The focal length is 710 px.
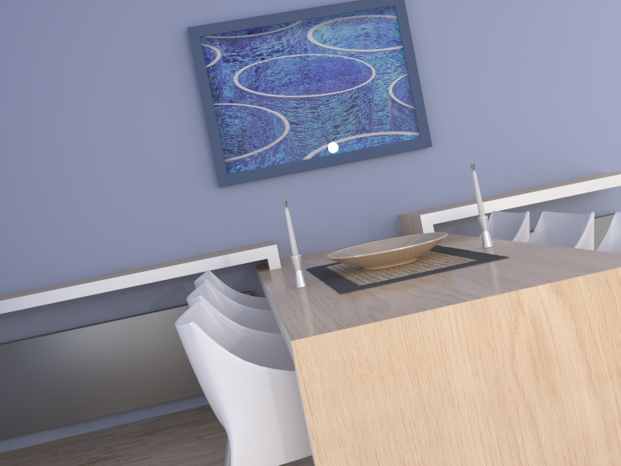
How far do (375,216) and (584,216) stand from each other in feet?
4.97

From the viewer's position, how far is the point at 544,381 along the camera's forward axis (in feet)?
6.03

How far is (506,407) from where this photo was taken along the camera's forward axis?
183 centimetres

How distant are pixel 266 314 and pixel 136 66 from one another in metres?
1.75

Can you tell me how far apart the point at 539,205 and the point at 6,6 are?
10.7 ft

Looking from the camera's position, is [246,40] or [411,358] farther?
[246,40]

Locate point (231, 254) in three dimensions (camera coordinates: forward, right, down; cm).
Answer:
(361, -40, 11)

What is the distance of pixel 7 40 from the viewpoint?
3.88m

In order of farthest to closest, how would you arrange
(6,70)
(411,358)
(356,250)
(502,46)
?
(502,46) > (6,70) > (356,250) > (411,358)

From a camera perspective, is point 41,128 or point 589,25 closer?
point 41,128

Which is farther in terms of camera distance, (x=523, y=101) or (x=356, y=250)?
(x=523, y=101)

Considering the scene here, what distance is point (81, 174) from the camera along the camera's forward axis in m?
3.95

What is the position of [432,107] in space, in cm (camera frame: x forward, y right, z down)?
(417, 72, -75)

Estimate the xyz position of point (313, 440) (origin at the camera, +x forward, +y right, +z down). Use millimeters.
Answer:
(1775, 7, 513)

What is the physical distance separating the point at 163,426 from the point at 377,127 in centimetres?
202

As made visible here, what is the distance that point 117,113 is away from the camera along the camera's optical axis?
396cm

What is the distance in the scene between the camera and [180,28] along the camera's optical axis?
399 cm

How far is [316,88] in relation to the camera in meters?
4.02

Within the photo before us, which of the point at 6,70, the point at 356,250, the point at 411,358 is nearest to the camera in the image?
the point at 411,358

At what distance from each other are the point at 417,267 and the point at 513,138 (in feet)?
6.38

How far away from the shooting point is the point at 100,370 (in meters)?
3.93

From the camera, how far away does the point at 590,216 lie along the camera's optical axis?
2.64 m

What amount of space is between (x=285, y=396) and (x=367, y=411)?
0.25m
